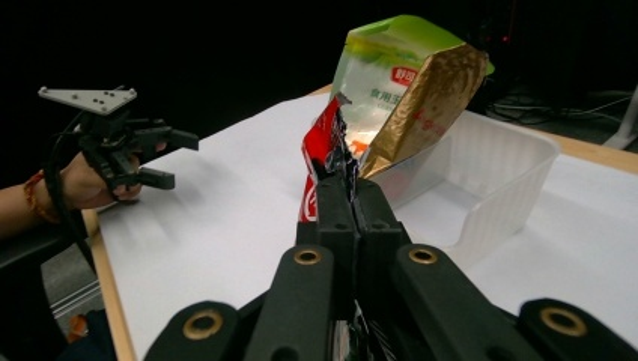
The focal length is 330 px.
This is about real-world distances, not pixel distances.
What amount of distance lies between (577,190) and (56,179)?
2.001 ft

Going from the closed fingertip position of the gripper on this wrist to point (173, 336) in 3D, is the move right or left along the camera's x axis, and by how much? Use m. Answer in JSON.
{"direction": "left", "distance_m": 0.032}

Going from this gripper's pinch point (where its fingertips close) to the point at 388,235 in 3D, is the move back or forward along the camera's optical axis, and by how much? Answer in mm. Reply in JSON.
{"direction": "back", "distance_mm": 36}

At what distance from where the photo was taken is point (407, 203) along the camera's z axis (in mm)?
381

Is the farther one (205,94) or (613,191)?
(205,94)

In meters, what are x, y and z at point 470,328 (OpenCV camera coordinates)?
(0.024, 0.023, 0.051)

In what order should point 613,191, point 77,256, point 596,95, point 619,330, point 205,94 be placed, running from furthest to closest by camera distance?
point 596,95, point 77,256, point 205,94, point 613,191, point 619,330

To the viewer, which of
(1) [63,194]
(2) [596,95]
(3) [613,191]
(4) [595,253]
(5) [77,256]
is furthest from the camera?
(2) [596,95]

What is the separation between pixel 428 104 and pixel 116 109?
1.172 feet

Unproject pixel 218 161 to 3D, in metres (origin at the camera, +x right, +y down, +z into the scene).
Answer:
(-0.166, -0.031, 0.547)

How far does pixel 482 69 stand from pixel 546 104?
165.7 cm

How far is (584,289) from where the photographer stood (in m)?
0.264

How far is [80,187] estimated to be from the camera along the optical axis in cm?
41.4

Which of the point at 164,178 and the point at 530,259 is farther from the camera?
the point at 164,178

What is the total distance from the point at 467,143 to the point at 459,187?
57 mm

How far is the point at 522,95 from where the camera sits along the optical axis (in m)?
1.864

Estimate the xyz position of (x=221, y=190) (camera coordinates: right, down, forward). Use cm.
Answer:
(-14.0, 1.4, 47.7)

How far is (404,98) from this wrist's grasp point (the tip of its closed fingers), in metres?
0.225

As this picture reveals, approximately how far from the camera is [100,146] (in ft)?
1.295

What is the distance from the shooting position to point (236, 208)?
17.14 inches

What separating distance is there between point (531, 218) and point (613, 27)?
1.864 meters

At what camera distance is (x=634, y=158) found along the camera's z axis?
40.8 centimetres

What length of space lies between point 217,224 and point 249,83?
1.057 metres

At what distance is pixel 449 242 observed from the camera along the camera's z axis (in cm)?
32.8

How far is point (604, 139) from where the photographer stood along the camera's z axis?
57.13 inches

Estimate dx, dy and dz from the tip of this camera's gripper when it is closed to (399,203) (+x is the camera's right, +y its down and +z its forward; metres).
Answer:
(0.084, 0.020, 0.264)

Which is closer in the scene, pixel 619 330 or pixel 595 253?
pixel 619 330
